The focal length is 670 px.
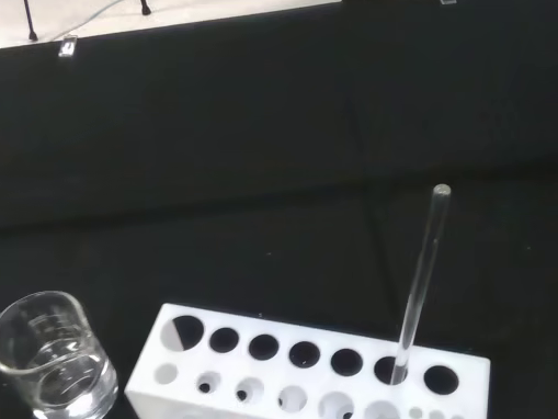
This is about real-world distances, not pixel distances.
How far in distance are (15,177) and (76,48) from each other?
238 millimetres

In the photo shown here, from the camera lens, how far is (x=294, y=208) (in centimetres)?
65.5

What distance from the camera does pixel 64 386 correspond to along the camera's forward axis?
47.5cm

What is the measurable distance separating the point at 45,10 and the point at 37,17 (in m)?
0.04

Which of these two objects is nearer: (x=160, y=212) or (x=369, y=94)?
(x=160, y=212)

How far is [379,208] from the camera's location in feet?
2.12

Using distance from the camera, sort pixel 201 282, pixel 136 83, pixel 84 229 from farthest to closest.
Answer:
pixel 136 83, pixel 84 229, pixel 201 282

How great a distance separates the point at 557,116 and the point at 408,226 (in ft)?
0.72

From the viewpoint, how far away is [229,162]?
0.71 metres

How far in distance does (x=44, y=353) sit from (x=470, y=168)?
1.411 ft

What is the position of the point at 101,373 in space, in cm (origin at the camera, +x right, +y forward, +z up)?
(-13.5, 50.7, -12.5)

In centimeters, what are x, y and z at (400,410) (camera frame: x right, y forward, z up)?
(7.4, 41.3, -12.4)

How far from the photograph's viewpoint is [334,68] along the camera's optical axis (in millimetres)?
803

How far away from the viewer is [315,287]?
1.932 feet

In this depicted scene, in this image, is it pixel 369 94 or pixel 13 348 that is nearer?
pixel 13 348

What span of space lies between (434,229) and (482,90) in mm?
467

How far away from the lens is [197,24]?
89.5 centimetres

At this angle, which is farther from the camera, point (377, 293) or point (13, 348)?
point (377, 293)

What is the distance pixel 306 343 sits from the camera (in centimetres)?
45.9

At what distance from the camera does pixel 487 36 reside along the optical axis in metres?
0.82

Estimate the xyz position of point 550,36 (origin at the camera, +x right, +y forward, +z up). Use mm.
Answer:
(320, 805, 204)

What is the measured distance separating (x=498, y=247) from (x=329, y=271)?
0.496 feet

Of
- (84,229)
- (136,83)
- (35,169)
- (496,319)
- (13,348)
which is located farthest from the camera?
(136,83)
